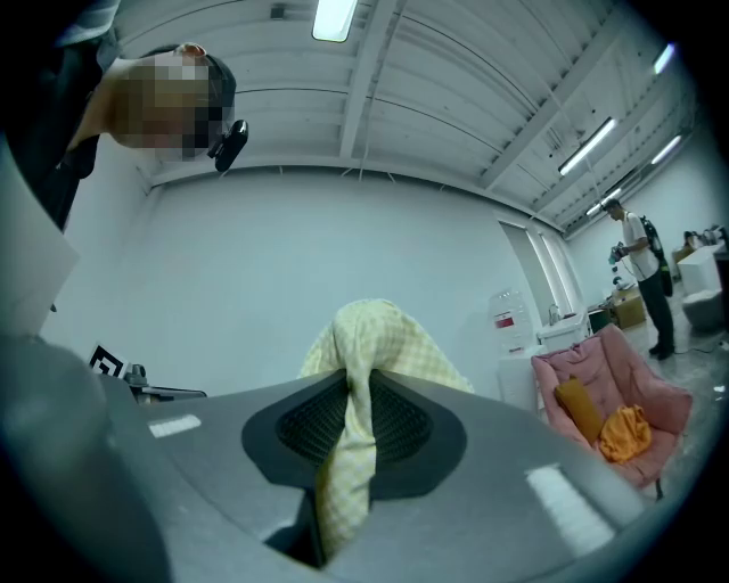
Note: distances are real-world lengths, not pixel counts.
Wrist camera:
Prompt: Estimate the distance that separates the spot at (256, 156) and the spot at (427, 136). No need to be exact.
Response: Roughly 1.6 metres.

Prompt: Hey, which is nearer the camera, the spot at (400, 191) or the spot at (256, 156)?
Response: The spot at (256, 156) sits closer.

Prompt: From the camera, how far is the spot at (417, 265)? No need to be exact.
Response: Close to 1.3 metres.

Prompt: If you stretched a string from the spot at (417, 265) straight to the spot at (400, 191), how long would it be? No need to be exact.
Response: It comes to 0.9 metres.

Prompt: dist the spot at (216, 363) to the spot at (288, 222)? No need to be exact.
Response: roughly 1.0 metres

